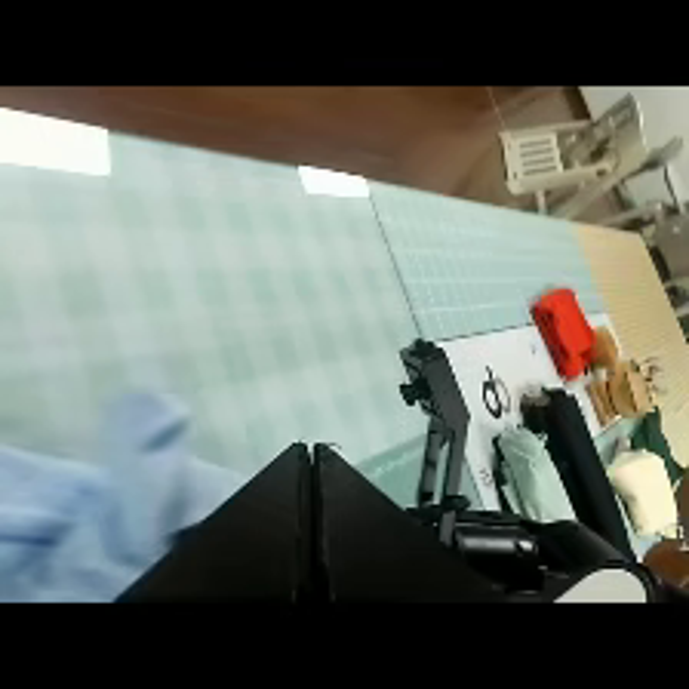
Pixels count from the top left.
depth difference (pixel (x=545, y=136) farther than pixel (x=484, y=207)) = 2.90 m
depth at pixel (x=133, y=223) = 0.64 m
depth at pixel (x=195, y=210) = 0.72 m
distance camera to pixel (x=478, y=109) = 4.75 m
